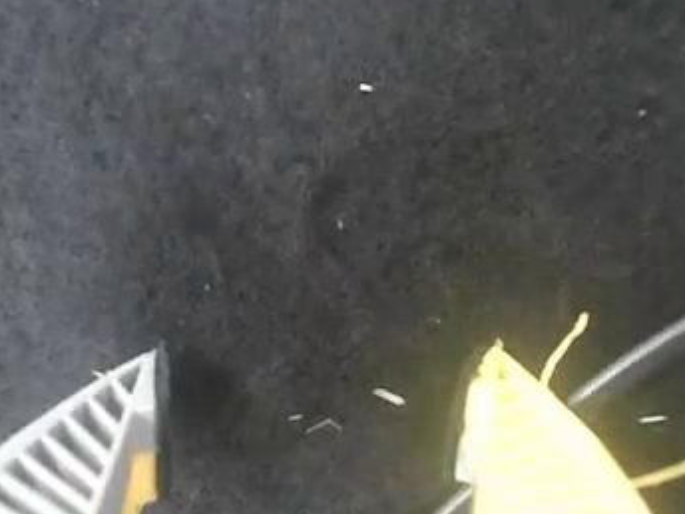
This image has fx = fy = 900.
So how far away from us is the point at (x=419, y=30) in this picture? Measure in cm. 12
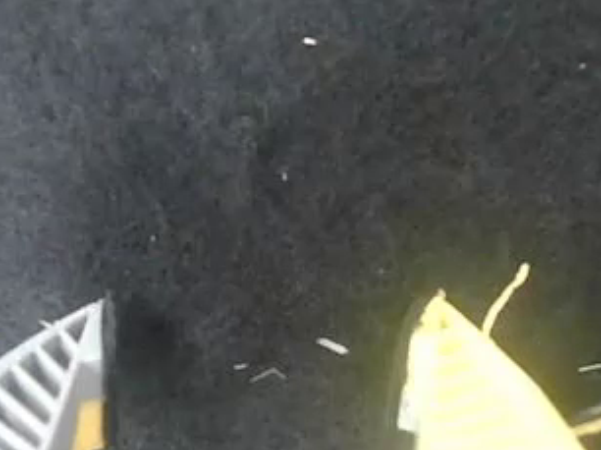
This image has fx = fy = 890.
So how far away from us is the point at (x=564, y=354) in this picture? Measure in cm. 13
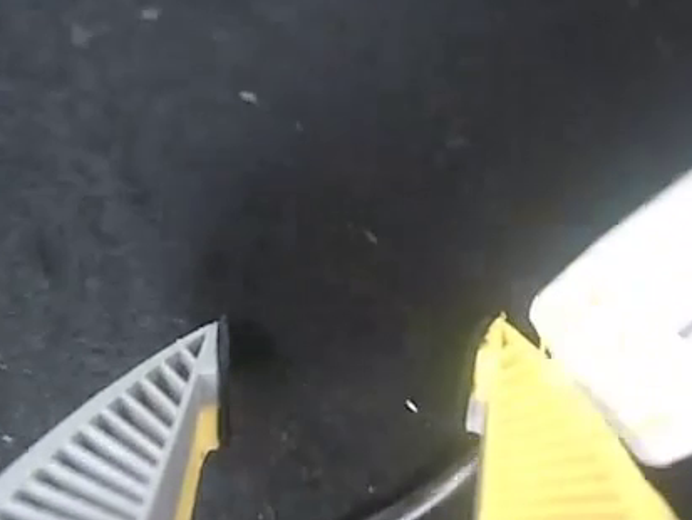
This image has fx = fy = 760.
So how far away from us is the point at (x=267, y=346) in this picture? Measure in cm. 12
